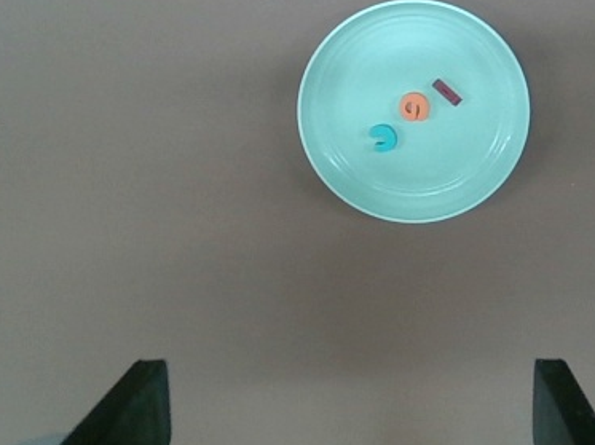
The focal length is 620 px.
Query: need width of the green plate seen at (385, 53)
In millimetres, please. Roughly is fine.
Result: About 196 mm, judging by the image.
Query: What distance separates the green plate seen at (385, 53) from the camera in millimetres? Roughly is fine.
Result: 532 mm from the camera.
